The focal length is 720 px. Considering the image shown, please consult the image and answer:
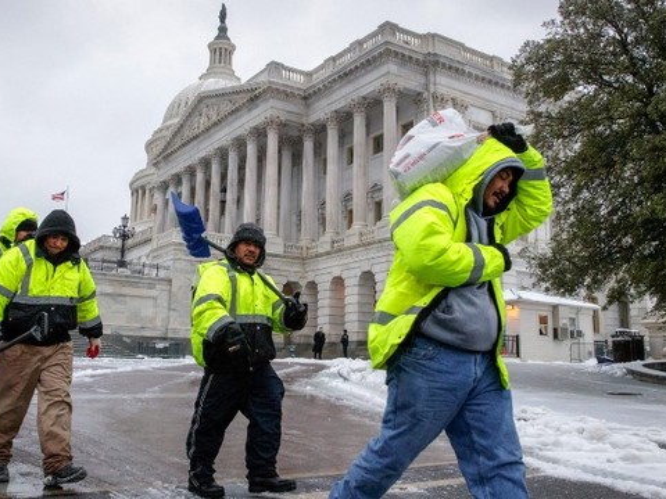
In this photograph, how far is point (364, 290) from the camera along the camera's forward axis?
3911 centimetres

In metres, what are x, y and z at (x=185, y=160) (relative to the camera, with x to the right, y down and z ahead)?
(-12.02, -7.28, 58.39)

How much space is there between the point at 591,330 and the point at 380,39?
63.7 feet

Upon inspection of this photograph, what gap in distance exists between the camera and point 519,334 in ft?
106

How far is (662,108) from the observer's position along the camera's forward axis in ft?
48.3

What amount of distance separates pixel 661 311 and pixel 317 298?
2306cm

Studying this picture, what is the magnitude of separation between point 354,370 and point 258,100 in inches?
1224

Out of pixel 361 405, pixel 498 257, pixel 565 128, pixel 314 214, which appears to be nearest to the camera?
pixel 498 257

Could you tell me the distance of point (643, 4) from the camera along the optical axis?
57.8 feet

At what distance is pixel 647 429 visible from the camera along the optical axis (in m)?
8.44

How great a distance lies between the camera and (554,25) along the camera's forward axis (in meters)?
19.2

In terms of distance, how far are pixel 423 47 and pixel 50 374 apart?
37482mm

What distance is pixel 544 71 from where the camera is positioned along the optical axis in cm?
1914

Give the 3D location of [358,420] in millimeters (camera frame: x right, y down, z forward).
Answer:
(362, 2415, 10082)

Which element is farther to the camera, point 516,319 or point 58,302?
point 516,319

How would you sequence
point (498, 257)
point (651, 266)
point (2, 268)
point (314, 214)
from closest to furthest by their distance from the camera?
point (498, 257), point (2, 268), point (651, 266), point (314, 214)

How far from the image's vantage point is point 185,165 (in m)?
58.0

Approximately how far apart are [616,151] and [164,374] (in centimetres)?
1245

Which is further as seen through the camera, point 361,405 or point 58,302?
point 361,405

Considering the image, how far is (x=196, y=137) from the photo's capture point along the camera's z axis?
55.6 metres

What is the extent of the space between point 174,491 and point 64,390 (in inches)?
43.9

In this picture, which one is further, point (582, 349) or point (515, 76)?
point (582, 349)

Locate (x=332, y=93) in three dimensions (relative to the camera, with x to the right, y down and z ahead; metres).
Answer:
(-0.04, -9.41, 43.13)
